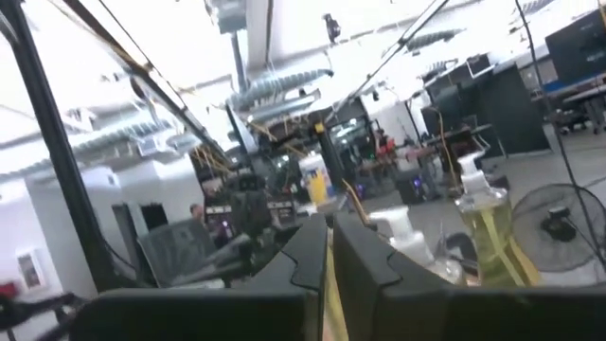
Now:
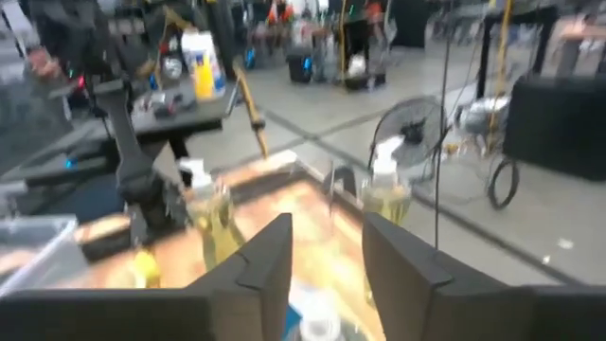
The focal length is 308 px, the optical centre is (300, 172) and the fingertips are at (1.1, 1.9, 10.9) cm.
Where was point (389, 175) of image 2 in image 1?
[480, 181]
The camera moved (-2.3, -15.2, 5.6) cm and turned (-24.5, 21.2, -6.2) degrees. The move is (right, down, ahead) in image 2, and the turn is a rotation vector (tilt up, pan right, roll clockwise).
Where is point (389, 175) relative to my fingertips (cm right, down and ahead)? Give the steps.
Same point in image 1: (480, 181)
Lens distortion: small
Corrected for the turn = (480, 181) rotated by (24.5, -21.2, 6.2) degrees = (360, 62)
Parallax in y = 62 - 175 = -113 px
Pixels from centre = 62 - 172 = -110 px
Depth = (focal length * move down - pixels from centre * move ahead) / parallax = (308 * (-15.2) - (-110) * 5.6) / (-113) = (-4681.6 - (-616)) / (-113) = -4065.6 / (-113) = 36.0 cm
Right of the camera = (x - centre x) * depth / focal length = (389 - 300) * 36.0 / 308 = 10.4 cm
Down from the camera = (y - centre y) * depth / focal length = (175 - 172) * 36.0 / 308 = 0.4 cm
From the fingertips = (right, down, depth) - fingertips = (10.4, 0.4, 36.0) - (1.1, 1.9, 10.9) = (9.3, -1.5, 25.1) cm
Between the fingers? no
